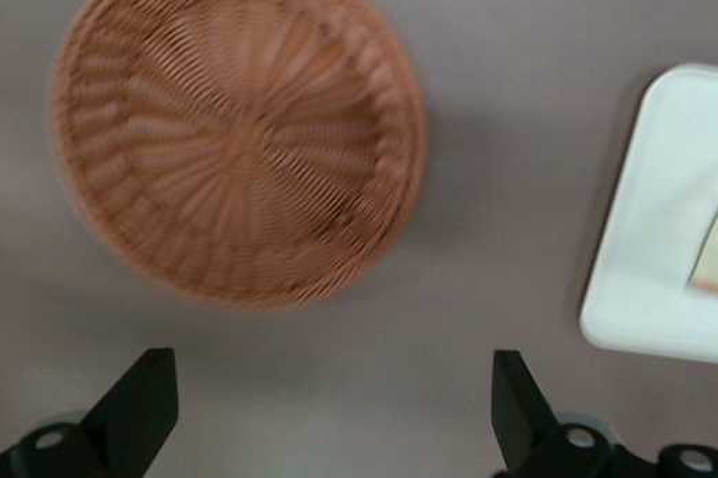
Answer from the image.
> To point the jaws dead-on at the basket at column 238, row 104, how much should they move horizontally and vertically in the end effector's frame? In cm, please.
10.6 to the left / 7.0 up
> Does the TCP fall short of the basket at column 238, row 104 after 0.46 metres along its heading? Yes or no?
no
